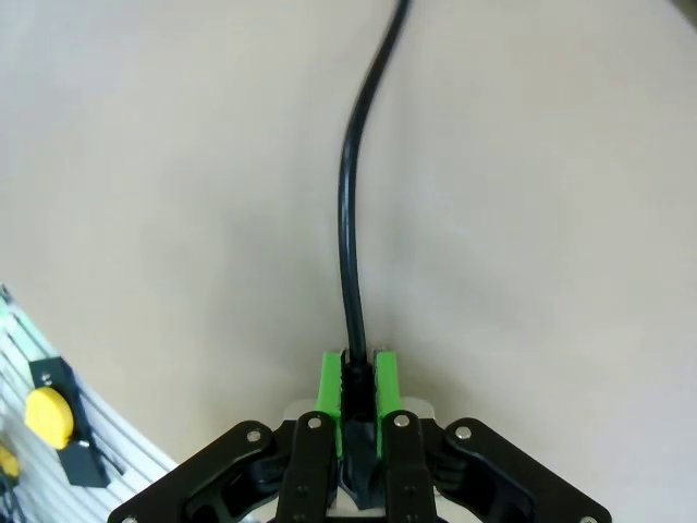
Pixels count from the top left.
Let me know the depth of the spot at pixel column 327, row 62. Measure in cm. Reply in plain English.
Answer: The spot at pixel column 327, row 62 sits about 16.4 cm away.
Let me know the depth of the spot at pixel column 237, row 449. Measure in cm. Reply in plain English.
Answer: The spot at pixel column 237, row 449 sits about 9.2 cm away.
Let me know the depth of the spot at pixel column 636, row 133. Measure in cm. Reply in plain English.
Answer: The spot at pixel column 636, row 133 sits about 15.6 cm away.
Let me know the depth of the spot at pixel column 548, row 394. Measure in cm. Reply in plain English.
Answer: The spot at pixel column 548, row 394 sits about 16.4 cm away.
Let me know the depth of the spot at pixel column 520, row 498. Measure in cm. Reply in plain English.
Answer: The spot at pixel column 520, row 498 sits about 7.5 cm away.
